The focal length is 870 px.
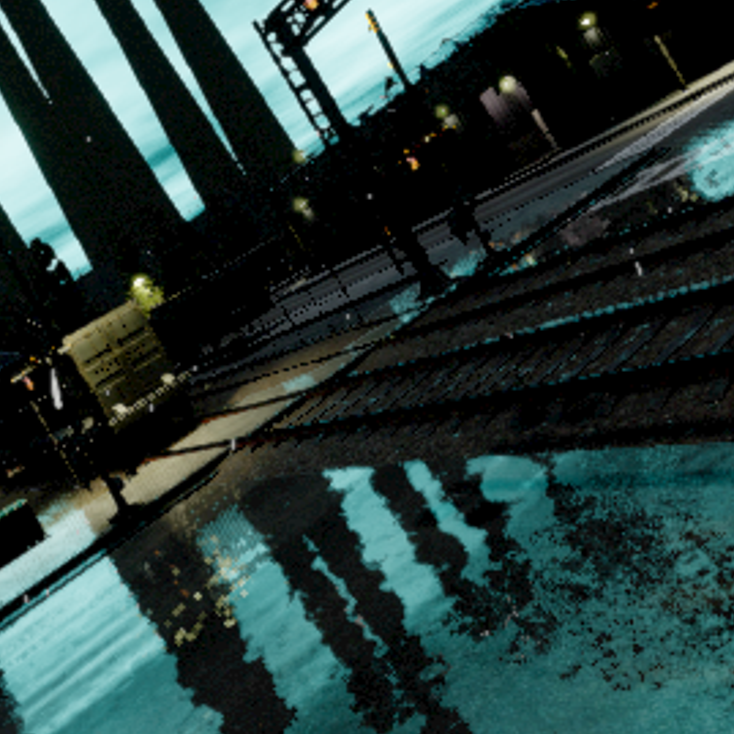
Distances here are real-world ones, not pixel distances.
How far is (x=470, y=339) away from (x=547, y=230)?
346 inches

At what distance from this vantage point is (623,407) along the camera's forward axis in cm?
991

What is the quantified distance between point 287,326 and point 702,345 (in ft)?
102

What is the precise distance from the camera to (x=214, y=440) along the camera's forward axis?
21.2 metres

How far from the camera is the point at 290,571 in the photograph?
35.6ft

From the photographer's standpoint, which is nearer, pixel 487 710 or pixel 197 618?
pixel 487 710

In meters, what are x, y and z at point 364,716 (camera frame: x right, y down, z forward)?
(-0.09, 2.62, 7.08)

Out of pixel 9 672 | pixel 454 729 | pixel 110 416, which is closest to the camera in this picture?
pixel 454 729

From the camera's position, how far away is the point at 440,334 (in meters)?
19.2

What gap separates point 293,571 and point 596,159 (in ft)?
102

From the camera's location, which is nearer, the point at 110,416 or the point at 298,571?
the point at 298,571

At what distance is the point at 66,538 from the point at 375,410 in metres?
8.32

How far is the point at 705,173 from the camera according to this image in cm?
2108

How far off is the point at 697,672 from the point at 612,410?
14.8 ft

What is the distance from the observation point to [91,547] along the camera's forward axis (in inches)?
678

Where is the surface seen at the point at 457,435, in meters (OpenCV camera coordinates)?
(1.09, 0.85, 12.16)

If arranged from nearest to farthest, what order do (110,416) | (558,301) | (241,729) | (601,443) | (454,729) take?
(454,729), (241,729), (601,443), (558,301), (110,416)

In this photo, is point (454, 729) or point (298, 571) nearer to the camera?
point (454, 729)

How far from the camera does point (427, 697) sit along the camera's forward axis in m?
6.89

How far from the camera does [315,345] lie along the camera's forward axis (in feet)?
89.6

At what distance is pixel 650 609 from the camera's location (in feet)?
21.4

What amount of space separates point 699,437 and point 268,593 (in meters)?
5.02

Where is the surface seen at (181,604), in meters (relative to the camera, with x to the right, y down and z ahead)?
(-2.56, 3.13, 11.84)
